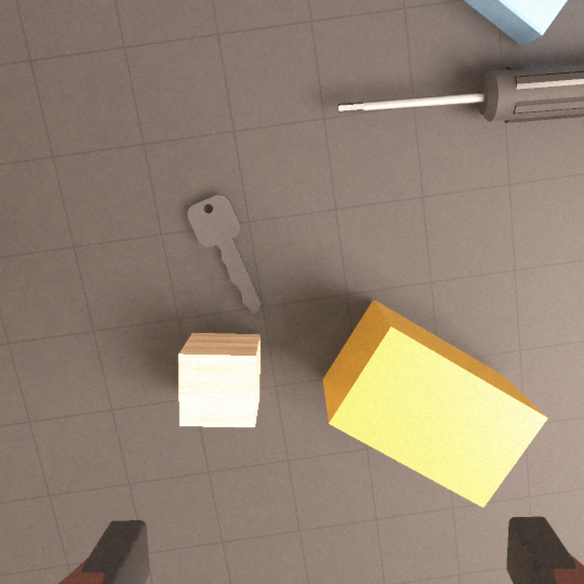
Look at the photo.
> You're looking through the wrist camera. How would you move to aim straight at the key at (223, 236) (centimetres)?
Move the gripper 4.3 cm left and 7.0 cm up.
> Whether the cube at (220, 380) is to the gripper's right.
no
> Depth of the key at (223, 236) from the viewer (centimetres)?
It's about 23.7 cm away.
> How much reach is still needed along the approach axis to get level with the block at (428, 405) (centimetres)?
Estimated 7.0 cm.
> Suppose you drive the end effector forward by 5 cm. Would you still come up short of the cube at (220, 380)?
yes
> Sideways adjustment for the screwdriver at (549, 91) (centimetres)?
My estimate is 8.6 cm right.
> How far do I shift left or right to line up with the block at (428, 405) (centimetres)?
About 3.9 cm right, I think.
